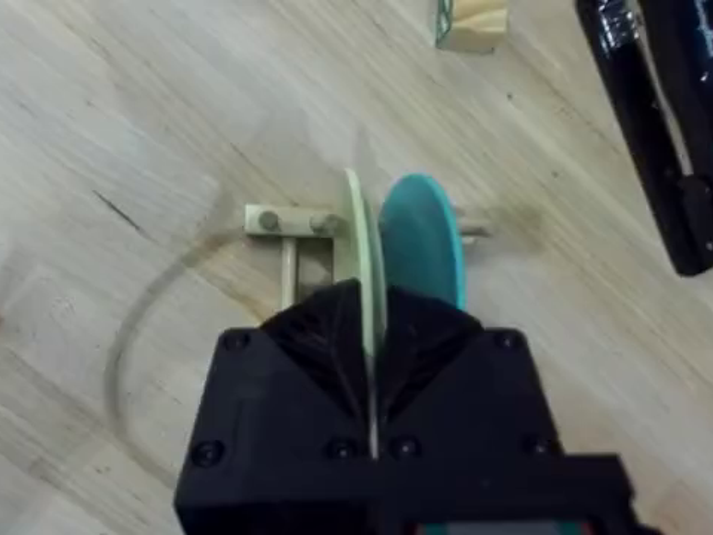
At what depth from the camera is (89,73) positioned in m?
0.283

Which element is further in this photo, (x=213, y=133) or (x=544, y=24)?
(x=544, y=24)

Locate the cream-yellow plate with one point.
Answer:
(360, 244)

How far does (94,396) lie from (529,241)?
259mm

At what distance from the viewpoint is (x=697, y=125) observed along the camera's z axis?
285mm

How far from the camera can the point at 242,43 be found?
293mm

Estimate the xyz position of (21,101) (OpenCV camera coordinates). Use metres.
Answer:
(-0.171, -0.085, 0.279)

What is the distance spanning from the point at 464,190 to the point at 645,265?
0.127 metres

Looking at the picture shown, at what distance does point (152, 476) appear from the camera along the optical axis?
299 mm

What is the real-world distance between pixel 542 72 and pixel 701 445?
0.260 metres

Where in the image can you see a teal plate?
(422,237)

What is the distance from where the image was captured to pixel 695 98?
0.913 ft

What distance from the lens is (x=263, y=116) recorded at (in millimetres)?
297

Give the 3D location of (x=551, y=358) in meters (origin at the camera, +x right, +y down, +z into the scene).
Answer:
(0.119, 0.056, 0.330)

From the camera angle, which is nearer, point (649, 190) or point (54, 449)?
point (54, 449)

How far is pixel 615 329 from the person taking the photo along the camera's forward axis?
336 millimetres

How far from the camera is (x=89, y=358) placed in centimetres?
29.1

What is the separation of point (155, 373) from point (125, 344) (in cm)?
2.2
